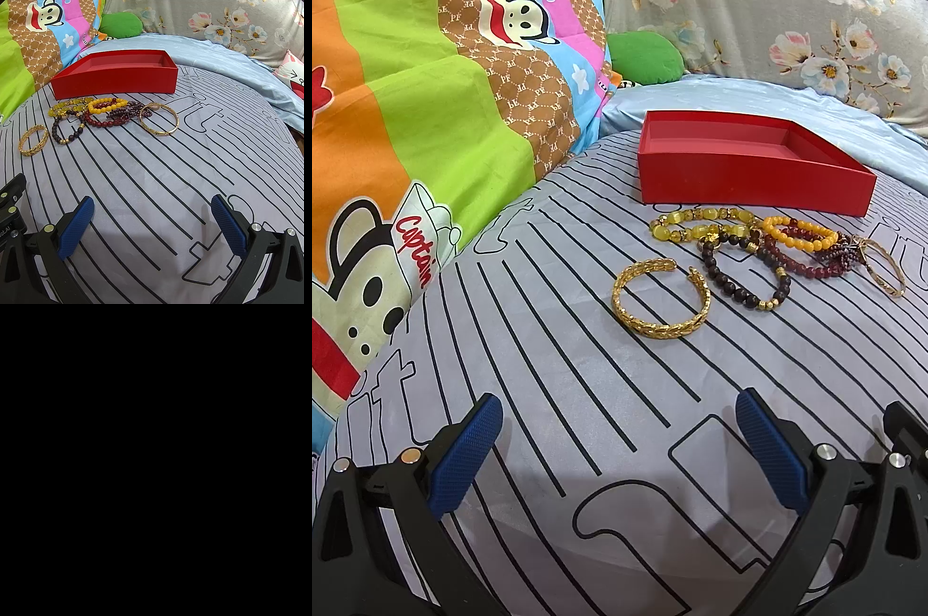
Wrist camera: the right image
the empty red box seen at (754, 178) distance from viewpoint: 8 in.
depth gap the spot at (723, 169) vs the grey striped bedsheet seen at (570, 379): 3 in.
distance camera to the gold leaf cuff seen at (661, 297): 7 in.
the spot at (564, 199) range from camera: 11 in.
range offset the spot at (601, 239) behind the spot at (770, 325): 3 in.
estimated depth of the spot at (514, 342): 6 in.
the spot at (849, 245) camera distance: 7 in.
